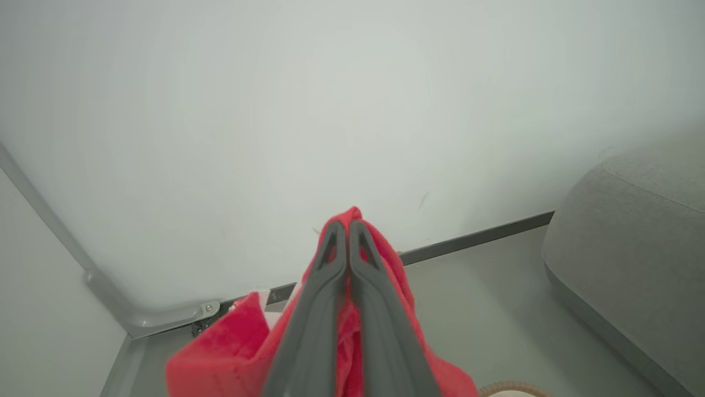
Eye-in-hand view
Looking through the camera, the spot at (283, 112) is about 19.7 inches away.
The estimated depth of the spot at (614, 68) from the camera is 23.4 inches.
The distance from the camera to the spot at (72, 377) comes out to 16.9 inches.
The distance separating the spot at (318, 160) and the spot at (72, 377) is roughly 23.5 inches.
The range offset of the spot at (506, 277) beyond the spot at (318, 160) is 5.0 inches.
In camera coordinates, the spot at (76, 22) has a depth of 14.6 inches.
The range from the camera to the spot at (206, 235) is 23.0 inches.
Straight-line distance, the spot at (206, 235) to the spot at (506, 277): 29.4 inches.
